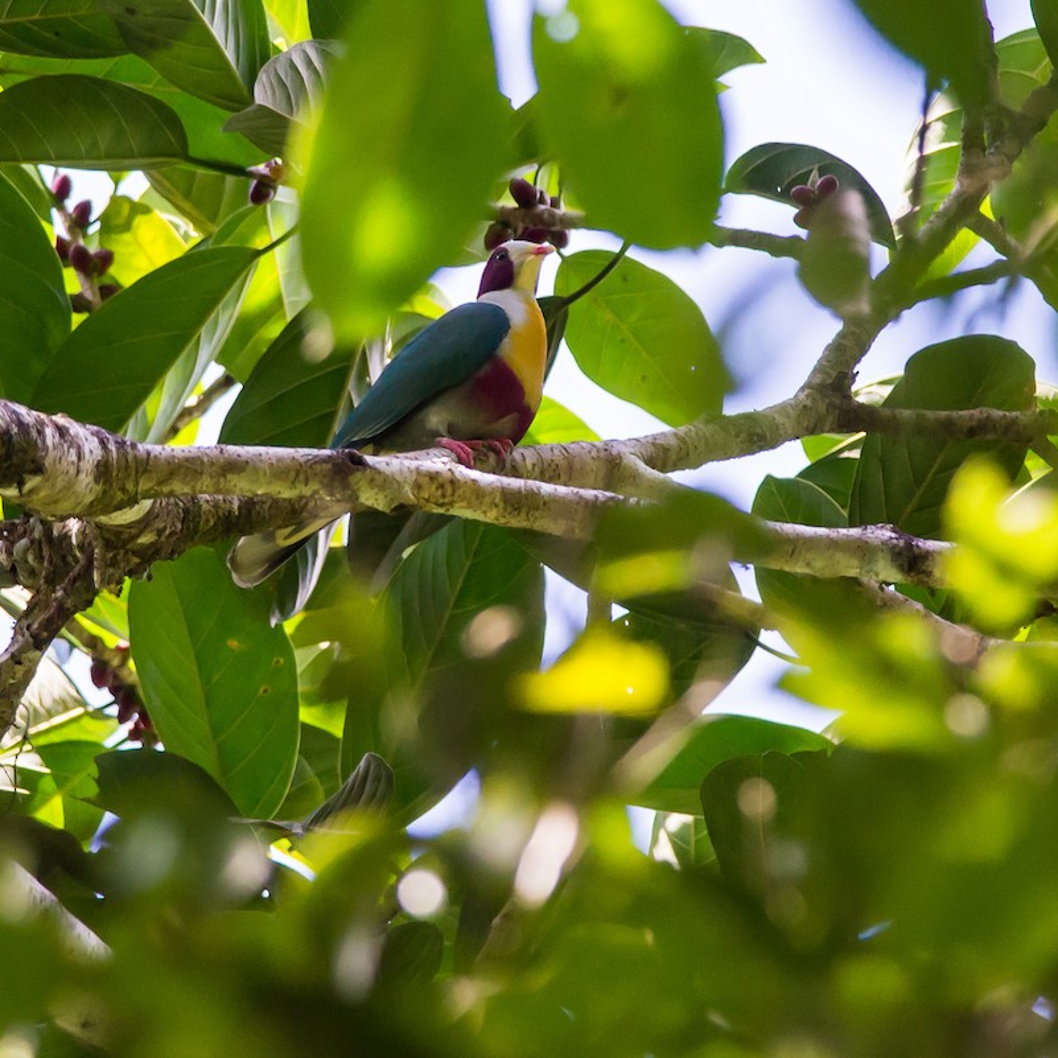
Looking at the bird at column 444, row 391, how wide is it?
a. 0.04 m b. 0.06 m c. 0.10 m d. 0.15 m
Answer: c. 0.10 m
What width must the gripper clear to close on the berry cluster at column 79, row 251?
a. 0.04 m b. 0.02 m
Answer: a. 0.04 m
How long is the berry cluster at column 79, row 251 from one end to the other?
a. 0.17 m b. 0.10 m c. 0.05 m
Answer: b. 0.10 m
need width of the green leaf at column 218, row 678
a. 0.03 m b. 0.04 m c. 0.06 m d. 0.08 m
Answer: d. 0.08 m
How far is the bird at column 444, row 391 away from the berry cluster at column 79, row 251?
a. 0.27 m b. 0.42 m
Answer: a. 0.27 m
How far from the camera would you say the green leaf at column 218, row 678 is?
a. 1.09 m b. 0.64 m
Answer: a. 1.09 m
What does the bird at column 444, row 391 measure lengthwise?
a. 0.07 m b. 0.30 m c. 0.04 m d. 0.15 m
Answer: b. 0.30 m
